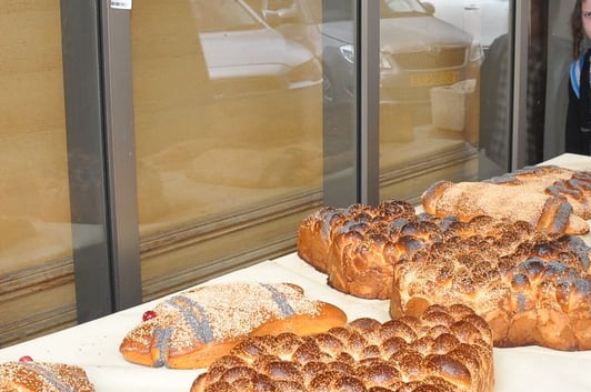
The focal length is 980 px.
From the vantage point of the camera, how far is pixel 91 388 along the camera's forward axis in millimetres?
1999

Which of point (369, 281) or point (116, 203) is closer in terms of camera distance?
point (369, 281)

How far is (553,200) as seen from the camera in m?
3.20

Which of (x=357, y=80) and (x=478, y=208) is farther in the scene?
(x=357, y=80)

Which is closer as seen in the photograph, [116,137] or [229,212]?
[116,137]

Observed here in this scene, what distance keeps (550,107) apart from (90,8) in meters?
3.57

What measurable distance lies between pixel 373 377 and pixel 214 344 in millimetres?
497

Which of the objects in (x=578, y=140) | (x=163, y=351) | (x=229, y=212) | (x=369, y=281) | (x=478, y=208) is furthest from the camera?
(x=578, y=140)

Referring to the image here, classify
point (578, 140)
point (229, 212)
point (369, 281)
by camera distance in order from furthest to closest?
1. point (578, 140)
2. point (229, 212)
3. point (369, 281)

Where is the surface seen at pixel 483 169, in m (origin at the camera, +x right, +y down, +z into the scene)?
(1.11, -0.16, 5.69)

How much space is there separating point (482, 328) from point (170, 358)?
2.24 feet

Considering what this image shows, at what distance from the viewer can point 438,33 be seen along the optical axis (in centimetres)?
513

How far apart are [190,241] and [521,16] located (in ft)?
8.58

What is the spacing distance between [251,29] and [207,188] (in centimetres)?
69

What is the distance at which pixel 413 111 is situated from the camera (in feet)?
16.8

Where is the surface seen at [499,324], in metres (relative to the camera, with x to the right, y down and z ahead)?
(0.48, 0.30, 2.28)

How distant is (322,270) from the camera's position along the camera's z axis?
2841mm

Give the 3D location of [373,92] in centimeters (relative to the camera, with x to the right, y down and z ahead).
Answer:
(37, -49, 458)

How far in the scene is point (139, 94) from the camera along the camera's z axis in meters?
3.72

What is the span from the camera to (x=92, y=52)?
3451mm

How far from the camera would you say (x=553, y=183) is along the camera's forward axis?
11.3 feet

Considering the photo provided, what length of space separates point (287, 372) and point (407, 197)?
132 inches

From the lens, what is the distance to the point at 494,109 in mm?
5662
